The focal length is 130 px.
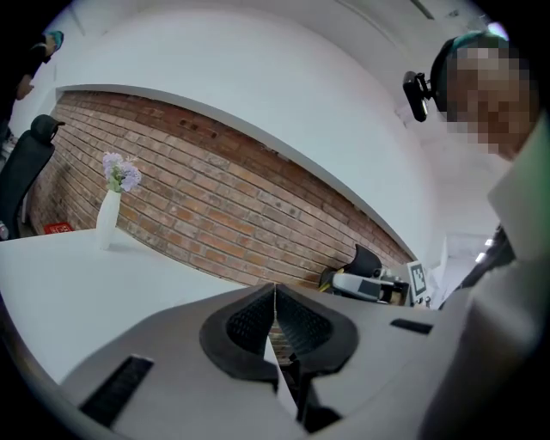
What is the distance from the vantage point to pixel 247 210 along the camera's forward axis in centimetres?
62.0

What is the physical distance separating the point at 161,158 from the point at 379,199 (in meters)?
1.298

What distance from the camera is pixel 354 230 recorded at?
2.769ft

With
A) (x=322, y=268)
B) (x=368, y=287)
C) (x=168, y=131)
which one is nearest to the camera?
(x=368, y=287)

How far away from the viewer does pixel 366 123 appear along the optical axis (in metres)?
0.704

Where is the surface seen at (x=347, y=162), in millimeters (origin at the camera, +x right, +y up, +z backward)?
(399, 315, -633)

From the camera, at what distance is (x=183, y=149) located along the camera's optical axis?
51.4 centimetres

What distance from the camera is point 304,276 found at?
73.0cm

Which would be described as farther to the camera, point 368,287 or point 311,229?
point 311,229

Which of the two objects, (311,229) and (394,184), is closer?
(311,229)

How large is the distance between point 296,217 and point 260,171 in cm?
30.8

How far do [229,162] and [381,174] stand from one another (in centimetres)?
98.6

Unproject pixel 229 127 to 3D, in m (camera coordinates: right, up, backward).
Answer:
(-0.238, 0.480, -0.573)

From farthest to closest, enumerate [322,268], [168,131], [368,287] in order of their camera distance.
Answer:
[322,268], [168,131], [368,287]

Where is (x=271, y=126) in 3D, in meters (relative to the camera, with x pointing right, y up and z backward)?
(-0.019, 0.403, -0.492)

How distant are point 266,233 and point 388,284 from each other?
1.802 ft

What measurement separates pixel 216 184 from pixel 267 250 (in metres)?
0.413

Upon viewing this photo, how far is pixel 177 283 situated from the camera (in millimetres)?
399

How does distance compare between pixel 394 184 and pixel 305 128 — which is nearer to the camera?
pixel 305 128

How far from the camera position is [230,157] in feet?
1.922

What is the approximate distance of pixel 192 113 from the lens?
506 mm

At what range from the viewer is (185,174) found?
1.721ft

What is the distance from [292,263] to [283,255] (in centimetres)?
7.7
